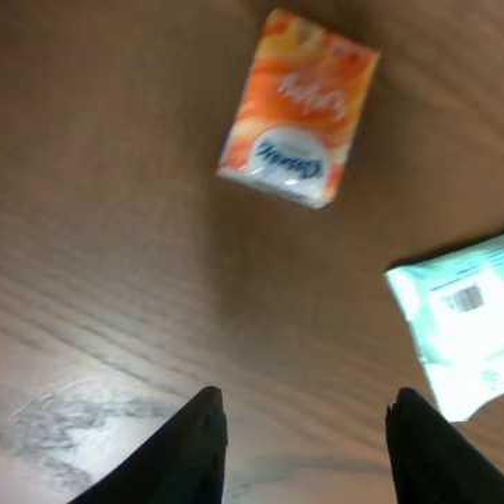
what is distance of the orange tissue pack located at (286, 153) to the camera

It's roughly 19.8 cm from the lens.

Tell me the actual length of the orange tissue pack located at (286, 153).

around 7.6 cm

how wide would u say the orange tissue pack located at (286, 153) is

Probably around 5.1 cm.

